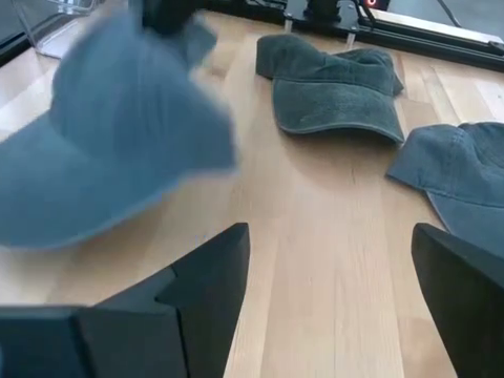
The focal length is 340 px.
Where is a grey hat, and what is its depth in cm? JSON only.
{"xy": [131, 132], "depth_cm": 20.0}
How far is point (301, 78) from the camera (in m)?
0.392
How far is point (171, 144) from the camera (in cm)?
20.2
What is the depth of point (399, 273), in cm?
27.2
